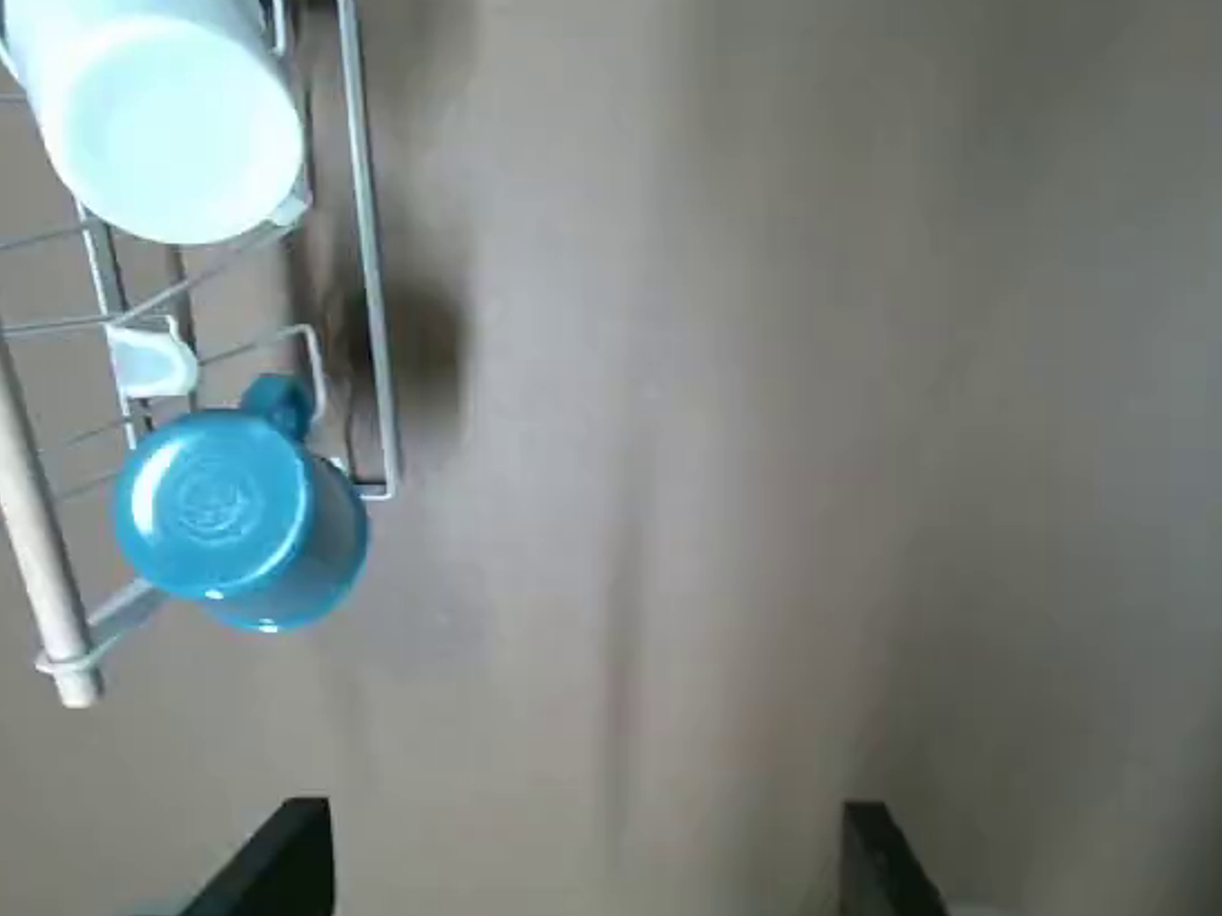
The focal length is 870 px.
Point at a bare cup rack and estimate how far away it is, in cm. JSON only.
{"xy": [77, 633], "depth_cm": 28.6}
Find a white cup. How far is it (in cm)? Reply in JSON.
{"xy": [159, 97], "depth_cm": 22.1}
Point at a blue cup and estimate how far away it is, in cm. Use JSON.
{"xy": [240, 521], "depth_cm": 28.4}
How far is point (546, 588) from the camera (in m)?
0.47
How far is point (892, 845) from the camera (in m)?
0.12
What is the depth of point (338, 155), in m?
0.38
